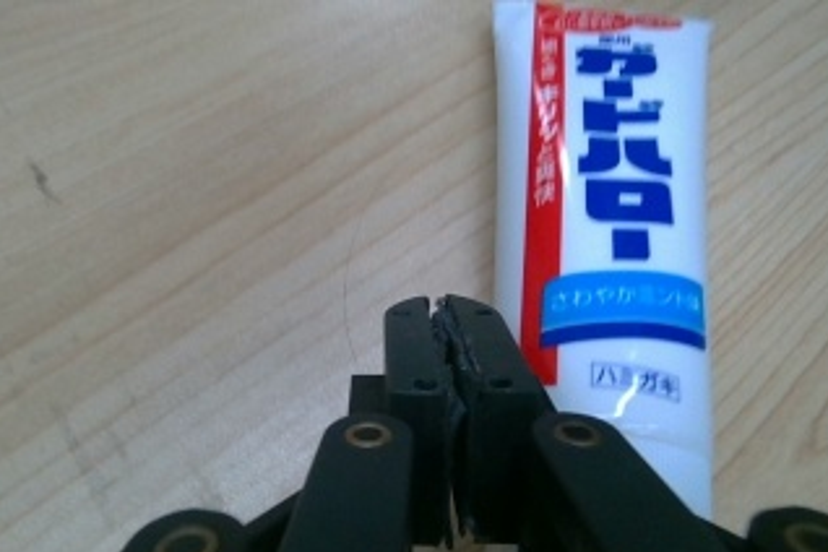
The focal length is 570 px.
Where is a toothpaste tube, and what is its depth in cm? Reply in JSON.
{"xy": [602, 71], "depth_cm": 13.5}
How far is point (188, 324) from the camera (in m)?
0.139
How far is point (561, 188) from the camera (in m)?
0.115
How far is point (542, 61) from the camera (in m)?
0.138
